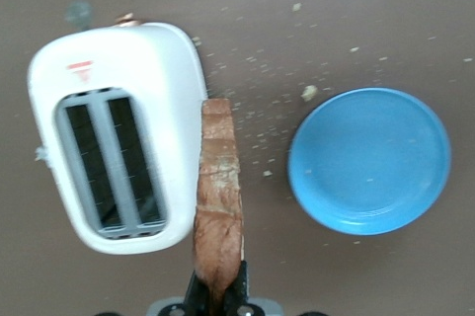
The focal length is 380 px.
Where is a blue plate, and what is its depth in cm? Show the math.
Location: (369, 161)
Edge pixels: (287, 161), (450, 161)
Apparent span = 450 - 287 = 163 px
Physical span: about 20.1 cm
Depth = focal length * physical span / apparent span = 380 * 20.1 / 163 = 46.9 cm
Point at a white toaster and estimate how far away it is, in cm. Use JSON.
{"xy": [127, 84], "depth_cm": 33.2}
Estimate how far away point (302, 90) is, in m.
0.484
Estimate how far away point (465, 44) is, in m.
0.454
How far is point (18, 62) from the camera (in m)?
0.501
